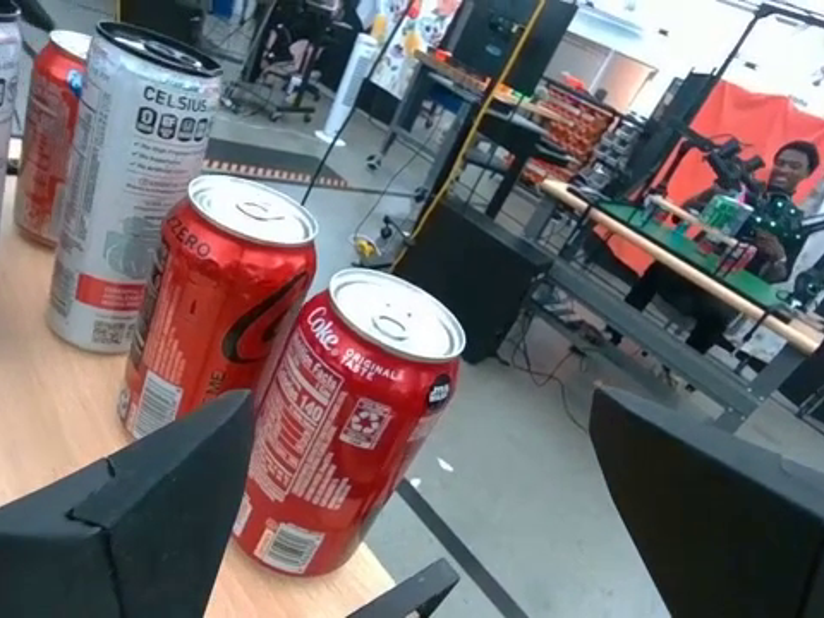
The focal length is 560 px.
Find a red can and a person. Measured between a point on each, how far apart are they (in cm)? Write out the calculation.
Red can: pixel (349, 431), depth ≈ 18.8 cm
Person: pixel (795, 165), depth ≈ 256.1 cm
Difference across the image ≈ 208.9 cm
Depth difference = 256.1 - 18.8 = 237.3 cm
Distance = sqrt(difference across the image^2 + depth difference^2) = sqrt(208.9^2 + 237.3^2) = 316.1 cm
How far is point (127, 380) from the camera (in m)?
0.241
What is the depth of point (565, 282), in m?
2.629
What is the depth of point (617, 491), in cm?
9.8
